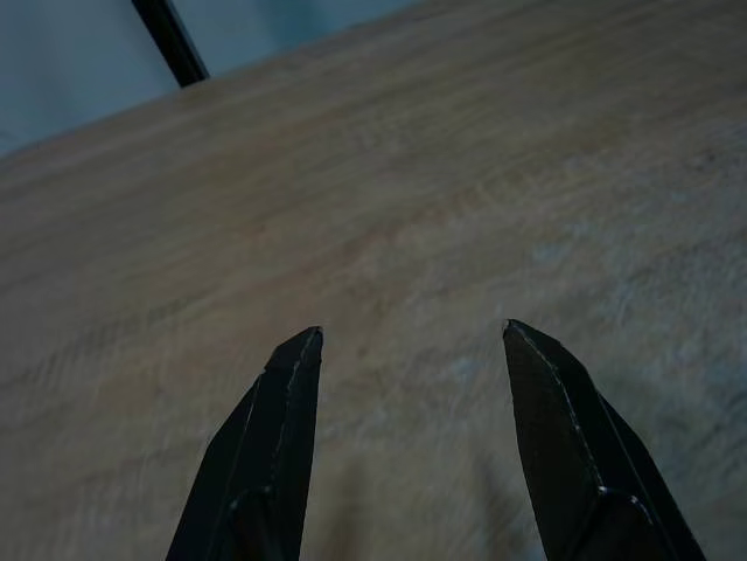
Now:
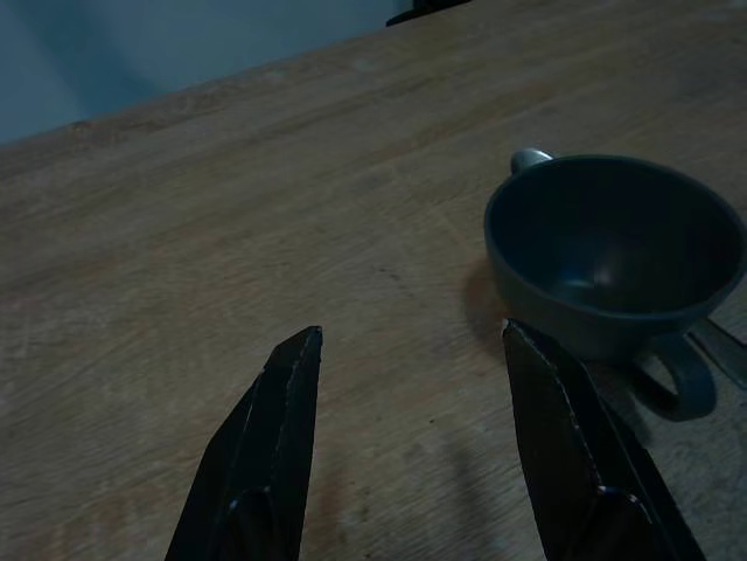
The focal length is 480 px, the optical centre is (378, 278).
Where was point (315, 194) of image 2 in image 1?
[589, 30]
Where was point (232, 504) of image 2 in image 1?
on the gripper
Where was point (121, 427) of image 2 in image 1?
[496, 143]
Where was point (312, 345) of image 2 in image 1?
on the gripper
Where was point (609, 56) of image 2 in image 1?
out of view
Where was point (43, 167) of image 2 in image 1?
[348, 49]
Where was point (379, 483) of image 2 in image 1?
[719, 143]
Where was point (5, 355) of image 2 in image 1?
[386, 126]
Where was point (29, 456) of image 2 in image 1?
[436, 160]
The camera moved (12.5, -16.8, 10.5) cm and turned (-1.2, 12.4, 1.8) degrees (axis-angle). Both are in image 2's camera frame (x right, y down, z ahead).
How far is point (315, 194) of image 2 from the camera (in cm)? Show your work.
Same point in image 1: (589, 30)
Lens distortion: small
Without the rotation = (589, 30) rotated by (1.2, -12.4, -1.8) degrees = (468, 29)
Shift in y = 29 − 194 = -165 px
Pixels from centre = 29 − 278 = -249 px
Depth = (focal length × move down − pixels from centre × move ahead) / shift = (480 × (-16.8) − (-249) × 10.5) / (-165) = (-8064 − (-2614.5)) / (-165) = -5449.5 / (-165) = 33.0 cm
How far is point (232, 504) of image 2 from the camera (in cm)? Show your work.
Same point in image 1: it moves with the camera, so can't triangulate
Estimated depth ≈ 6.3 cm
